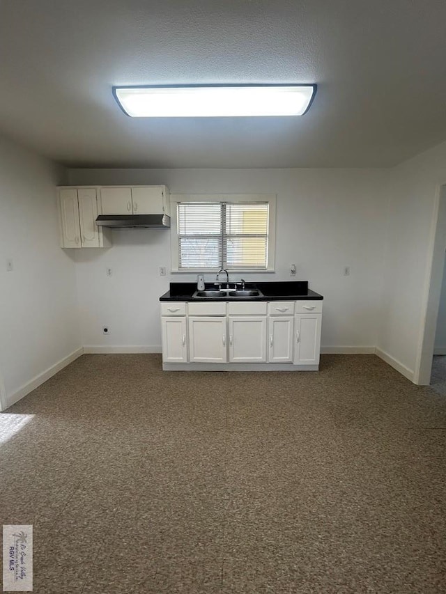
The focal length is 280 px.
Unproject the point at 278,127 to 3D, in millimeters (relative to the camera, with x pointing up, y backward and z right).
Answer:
(1449, -2432, 474)

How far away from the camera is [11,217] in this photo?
279 cm

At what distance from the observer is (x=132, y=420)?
2.52 metres

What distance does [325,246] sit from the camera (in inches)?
154

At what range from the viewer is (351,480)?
1.85 metres

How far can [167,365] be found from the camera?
11.7 ft

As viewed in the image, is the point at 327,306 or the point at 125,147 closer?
the point at 125,147

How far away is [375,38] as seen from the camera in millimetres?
1402

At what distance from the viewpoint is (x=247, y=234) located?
12.7 ft

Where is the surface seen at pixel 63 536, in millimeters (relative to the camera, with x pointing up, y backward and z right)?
(-1258, -1492, -836)

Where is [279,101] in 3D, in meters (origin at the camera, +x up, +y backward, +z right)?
(1.34, -1.94, 0.38)

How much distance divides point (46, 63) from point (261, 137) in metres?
1.73

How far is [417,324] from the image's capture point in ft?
10.5

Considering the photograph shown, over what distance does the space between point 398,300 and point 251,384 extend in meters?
2.14

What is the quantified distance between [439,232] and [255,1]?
2.75 m

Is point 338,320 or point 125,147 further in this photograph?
point 338,320

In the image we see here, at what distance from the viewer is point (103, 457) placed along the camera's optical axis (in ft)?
6.77

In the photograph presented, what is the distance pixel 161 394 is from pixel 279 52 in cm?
290

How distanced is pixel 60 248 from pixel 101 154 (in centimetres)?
128

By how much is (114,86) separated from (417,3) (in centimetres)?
164

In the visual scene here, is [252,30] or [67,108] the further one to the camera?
[67,108]

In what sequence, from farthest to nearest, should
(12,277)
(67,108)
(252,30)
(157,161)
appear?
(157,161) → (12,277) → (67,108) → (252,30)

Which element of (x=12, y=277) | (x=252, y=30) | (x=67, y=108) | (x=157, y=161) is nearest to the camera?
(x=252, y=30)
